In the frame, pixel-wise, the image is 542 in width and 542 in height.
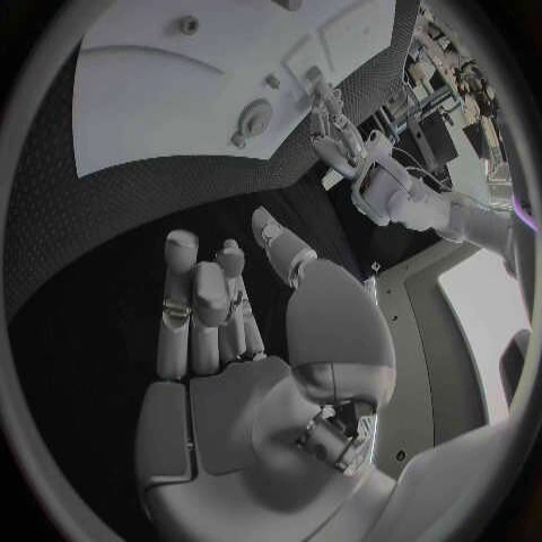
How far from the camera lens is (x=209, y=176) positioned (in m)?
0.27

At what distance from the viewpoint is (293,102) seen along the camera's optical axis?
20.8 centimetres

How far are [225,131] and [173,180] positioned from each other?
4.18 inches

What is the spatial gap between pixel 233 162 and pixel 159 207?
166mm

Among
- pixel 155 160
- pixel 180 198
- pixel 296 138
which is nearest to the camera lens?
pixel 155 160

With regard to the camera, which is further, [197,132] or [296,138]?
[296,138]

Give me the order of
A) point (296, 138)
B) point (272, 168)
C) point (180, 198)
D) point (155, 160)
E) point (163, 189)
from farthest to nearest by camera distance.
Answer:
point (272, 168)
point (296, 138)
point (180, 198)
point (163, 189)
point (155, 160)

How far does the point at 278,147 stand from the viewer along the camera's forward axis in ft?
1.08

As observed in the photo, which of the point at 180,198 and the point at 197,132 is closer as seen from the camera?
the point at 197,132

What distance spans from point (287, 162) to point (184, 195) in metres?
0.35

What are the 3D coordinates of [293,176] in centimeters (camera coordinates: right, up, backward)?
(12.0, 34.9, -64.6)

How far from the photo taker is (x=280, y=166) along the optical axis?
0.46 m

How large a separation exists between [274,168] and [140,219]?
0.40m

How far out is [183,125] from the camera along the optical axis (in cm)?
13.5

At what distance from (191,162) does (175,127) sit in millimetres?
78

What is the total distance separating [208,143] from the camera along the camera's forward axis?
0.19 m

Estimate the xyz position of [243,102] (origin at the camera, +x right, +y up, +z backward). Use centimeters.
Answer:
(-3.3, 18.7, -15.9)

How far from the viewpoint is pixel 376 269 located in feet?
8.53

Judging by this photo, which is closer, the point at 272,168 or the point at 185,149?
the point at 185,149

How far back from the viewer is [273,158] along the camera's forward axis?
38.3 centimetres

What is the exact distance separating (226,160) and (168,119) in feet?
0.53

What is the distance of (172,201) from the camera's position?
0.25 metres

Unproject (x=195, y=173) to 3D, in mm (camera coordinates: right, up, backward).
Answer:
(-130, 142, -236)
